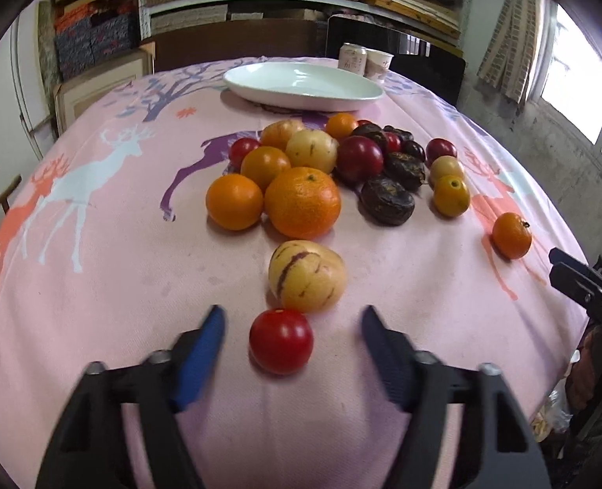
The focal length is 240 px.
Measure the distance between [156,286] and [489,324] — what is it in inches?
8.78

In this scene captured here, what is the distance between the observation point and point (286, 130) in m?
0.186

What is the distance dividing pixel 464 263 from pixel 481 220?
0.256ft

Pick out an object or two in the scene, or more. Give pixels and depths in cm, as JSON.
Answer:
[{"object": "striped yellow pepino", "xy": [306, 276], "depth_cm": 10.3}, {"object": "red tomato", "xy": [280, 340], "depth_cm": 9.3}, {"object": "white oval plate", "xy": [302, 84], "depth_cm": 36.5}]

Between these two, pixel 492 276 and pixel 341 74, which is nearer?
pixel 492 276

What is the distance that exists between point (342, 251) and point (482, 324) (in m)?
0.114

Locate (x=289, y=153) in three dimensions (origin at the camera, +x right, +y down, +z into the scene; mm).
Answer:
(-8, -69, 174)

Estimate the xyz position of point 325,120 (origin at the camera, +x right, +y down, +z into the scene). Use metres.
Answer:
(0.032, -0.158, 0.277)

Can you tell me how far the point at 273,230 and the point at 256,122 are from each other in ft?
0.562

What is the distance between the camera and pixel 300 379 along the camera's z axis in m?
0.103

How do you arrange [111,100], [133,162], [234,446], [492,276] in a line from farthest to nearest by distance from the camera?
[111,100], [133,162], [492,276], [234,446]

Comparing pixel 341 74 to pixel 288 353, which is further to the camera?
pixel 341 74

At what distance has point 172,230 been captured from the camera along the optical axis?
15.3 cm

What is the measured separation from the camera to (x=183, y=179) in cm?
18.7

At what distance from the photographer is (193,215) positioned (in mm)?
163

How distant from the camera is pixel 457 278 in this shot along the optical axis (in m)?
0.148

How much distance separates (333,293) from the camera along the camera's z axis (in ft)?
0.355

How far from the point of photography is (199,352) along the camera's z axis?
7.9 centimetres
